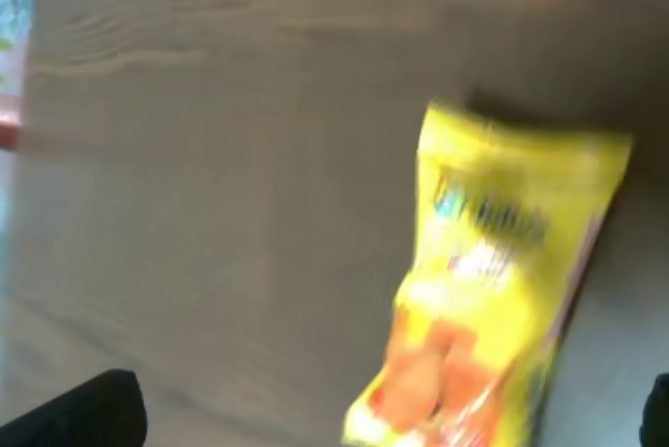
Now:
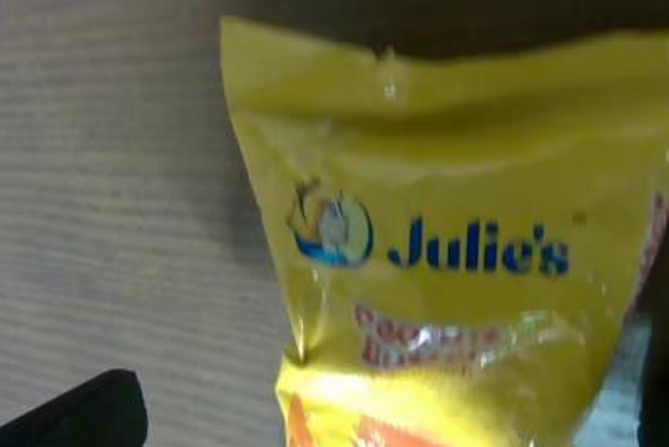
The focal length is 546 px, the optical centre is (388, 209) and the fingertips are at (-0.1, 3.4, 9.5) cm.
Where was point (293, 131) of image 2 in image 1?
[445, 150]
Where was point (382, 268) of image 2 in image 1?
[465, 220]
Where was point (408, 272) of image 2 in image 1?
[476, 223]
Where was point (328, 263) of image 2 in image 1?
[444, 215]
